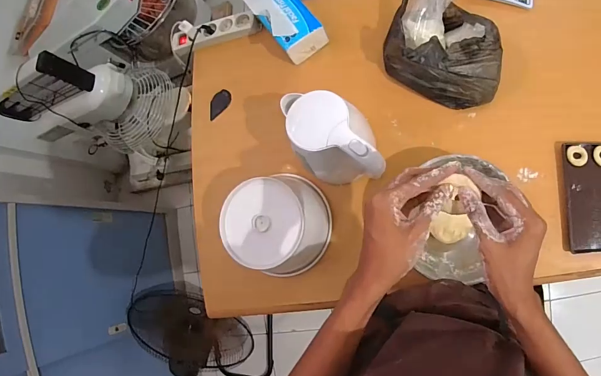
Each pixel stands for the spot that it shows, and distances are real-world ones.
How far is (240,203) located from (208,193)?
0.20 meters

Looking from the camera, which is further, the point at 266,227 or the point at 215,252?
the point at 215,252

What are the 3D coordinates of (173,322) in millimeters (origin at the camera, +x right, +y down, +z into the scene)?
(-489, 468, 1310)

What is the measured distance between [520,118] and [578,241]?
29.2cm

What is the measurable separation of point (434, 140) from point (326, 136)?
11.58 inches

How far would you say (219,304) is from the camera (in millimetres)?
823

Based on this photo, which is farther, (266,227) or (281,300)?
(281,300)

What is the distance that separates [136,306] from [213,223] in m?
0.70

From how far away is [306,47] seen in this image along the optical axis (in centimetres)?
82.9

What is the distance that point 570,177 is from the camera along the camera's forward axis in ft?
2.18

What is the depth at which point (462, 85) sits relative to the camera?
0.69m

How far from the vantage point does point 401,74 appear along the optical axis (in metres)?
0.77

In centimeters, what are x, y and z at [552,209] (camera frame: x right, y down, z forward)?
(51.2, 2.9, 66.9)

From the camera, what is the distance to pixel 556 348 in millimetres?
309

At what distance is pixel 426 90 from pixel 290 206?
37.1cm

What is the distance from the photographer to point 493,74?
66.6 centimetres

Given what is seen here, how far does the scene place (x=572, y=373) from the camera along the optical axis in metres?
0.29

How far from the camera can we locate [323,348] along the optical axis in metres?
0.39

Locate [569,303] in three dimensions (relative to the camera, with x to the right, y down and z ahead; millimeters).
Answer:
(1073, 438, 1218)

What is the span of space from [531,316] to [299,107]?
18.33 inches
